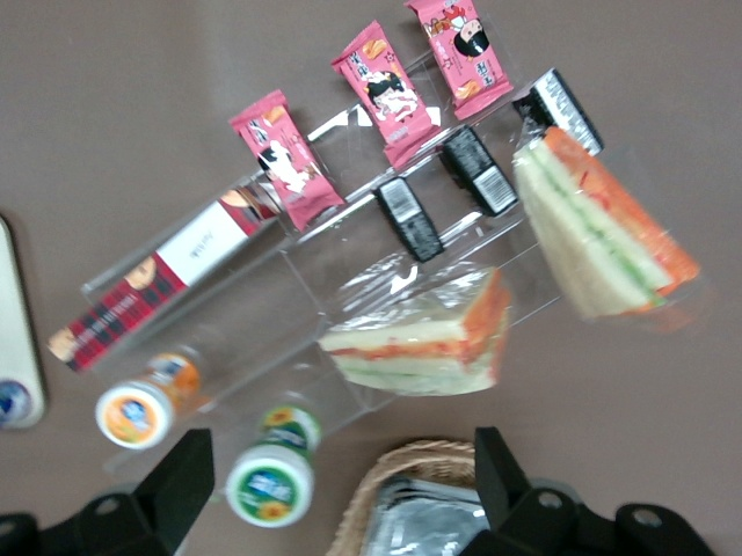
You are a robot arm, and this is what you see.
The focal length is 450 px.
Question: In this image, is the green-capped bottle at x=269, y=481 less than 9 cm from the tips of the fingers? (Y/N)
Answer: N.

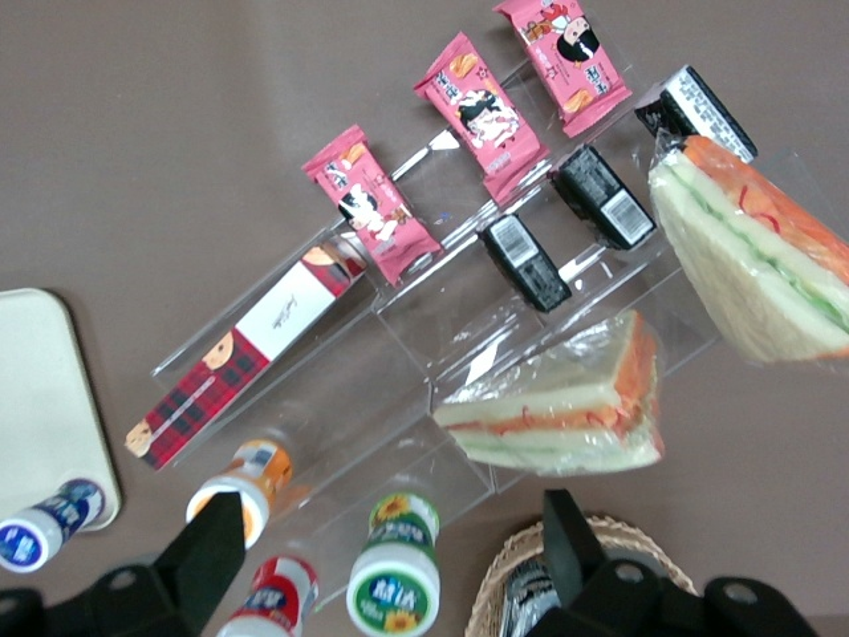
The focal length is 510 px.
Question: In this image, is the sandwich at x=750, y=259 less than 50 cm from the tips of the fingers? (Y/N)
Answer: Y.

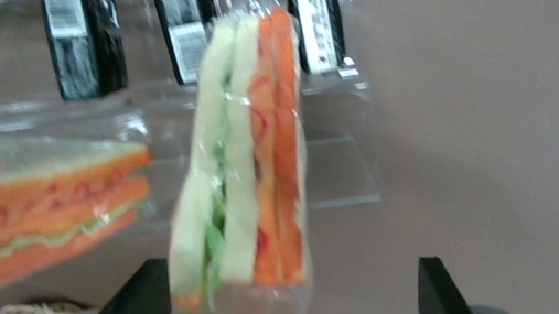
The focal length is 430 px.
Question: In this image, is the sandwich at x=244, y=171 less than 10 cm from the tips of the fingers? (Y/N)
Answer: Y.

